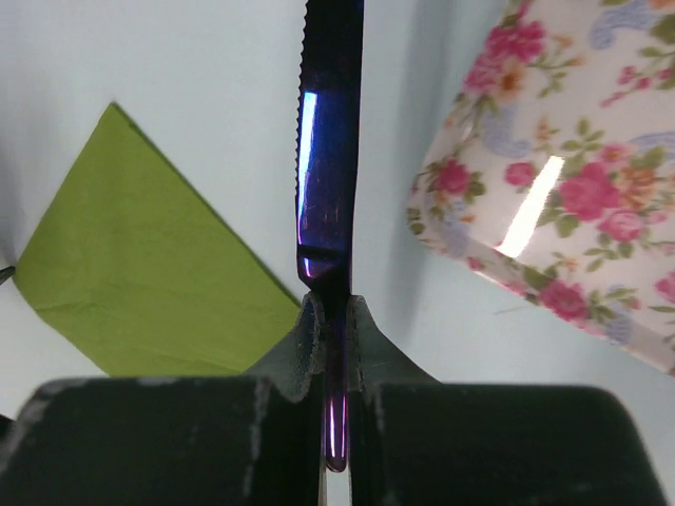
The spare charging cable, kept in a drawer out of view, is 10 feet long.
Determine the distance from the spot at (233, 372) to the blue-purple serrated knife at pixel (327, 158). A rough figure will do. The spot at (233, 372) and the blue-purple serrated knife at pixel (327, 158) are 9 inches apart.
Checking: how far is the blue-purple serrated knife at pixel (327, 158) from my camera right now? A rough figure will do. The estimated depth of the blue-purple serrated knife at pixel (327, 158) from the camera is 5 inches.
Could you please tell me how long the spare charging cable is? The spare charging cable is 10 feet long.
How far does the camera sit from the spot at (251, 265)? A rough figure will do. The distance from the camera to the spot at (251, 265) comes out to 10 inches.
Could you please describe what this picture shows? A dark gripper holds a shiny blue-purple serrated knife above a pale surface, with a green napkin-like square on the left and a glossy floral-patterned item on the right.
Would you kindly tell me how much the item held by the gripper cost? Sorry, I can't tell its price.
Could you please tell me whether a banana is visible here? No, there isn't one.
